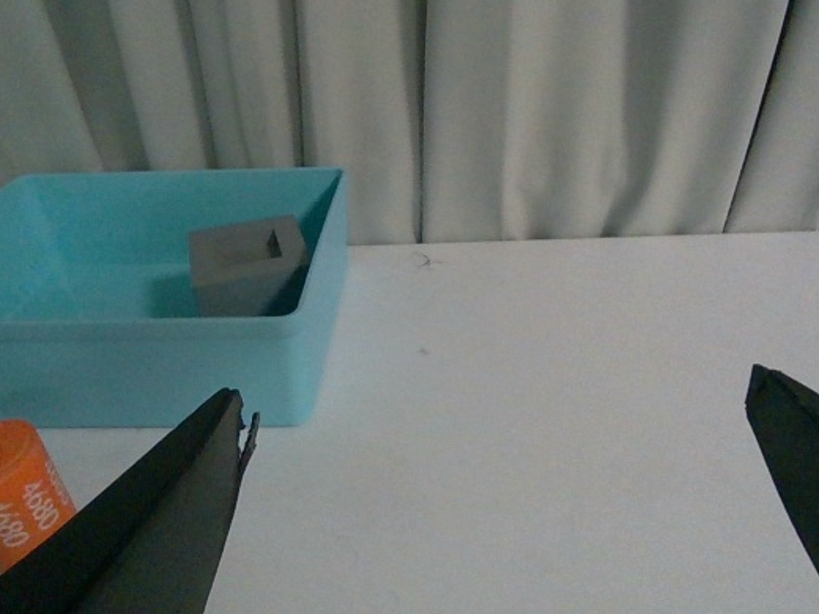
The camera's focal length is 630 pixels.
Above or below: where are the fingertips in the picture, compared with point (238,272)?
The fingertips appear below point (238,272) in the picture.
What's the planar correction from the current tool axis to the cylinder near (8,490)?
Move the gripper 22.0 centimeters left and 19.6 centimeters down.
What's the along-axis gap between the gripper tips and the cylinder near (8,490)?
I'd say 13.9 centimeters.
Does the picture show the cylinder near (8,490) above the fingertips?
No.
